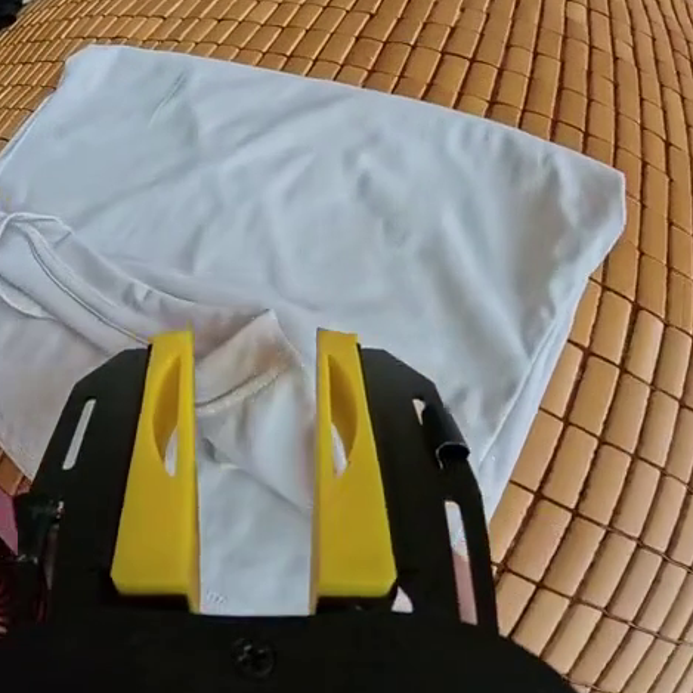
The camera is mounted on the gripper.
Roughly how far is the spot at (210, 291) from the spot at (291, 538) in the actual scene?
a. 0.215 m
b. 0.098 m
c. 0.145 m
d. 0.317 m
c.

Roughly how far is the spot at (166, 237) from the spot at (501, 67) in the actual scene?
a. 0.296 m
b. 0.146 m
a.

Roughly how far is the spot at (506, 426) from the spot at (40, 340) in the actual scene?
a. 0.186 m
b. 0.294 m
b.

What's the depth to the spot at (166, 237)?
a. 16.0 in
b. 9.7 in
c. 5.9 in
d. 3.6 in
b.

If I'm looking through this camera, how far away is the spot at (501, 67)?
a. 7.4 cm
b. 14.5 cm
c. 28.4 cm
c.

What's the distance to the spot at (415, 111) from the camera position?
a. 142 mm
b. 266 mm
b.

